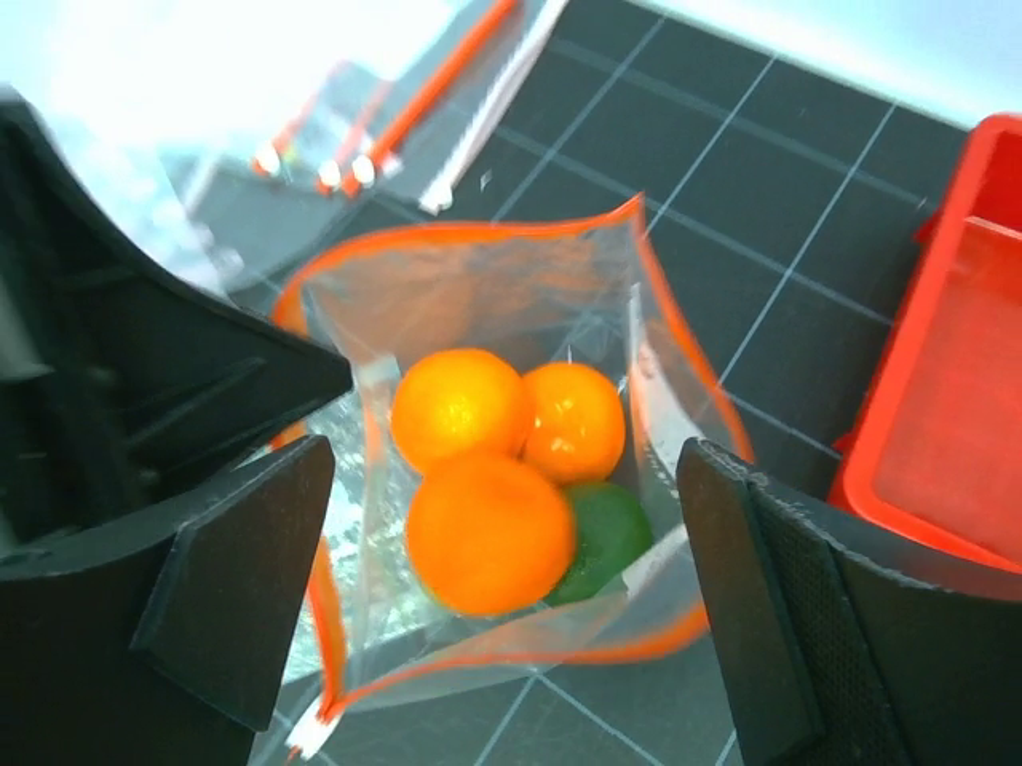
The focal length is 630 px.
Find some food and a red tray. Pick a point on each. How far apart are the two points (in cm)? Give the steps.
Food: pixel (460, 406), depth ≈ 31.5 cm
Red tray: pixel (942, 433), depth ≈ 39.3 cm
Offset across the image ≈ 30.0 cm
Depth offset = 39.3 − 31.5 = 7.8 cm
Straight-line distance = √(offset across the image² + depth offset²) = √(30.0² + 7.8²) = 31.0 cm
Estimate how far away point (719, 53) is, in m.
0.53
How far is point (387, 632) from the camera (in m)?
0.38
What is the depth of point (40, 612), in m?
0.06
